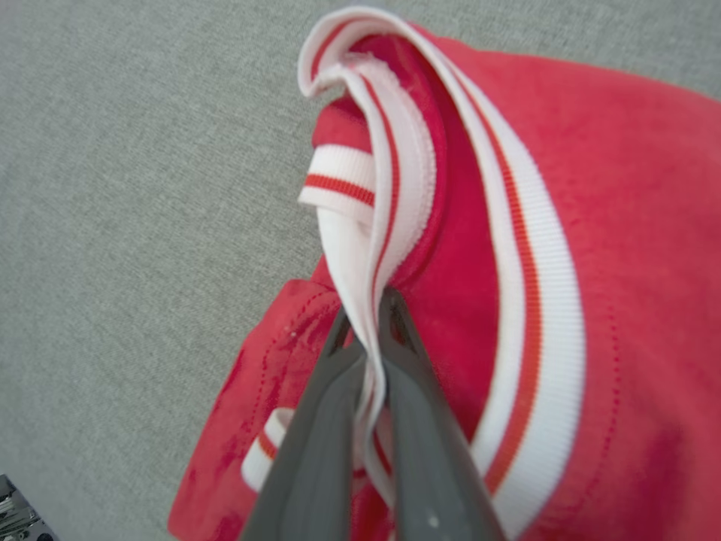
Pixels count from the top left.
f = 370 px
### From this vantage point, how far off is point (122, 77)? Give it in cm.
approx. 16.6 cm

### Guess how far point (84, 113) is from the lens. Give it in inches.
approx. 6.6 in

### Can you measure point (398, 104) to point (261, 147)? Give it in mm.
approx. 66 mm

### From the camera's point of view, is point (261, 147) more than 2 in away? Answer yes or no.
yes

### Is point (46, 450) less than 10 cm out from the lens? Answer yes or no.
no

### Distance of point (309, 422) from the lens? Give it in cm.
approx. 6.4 cm

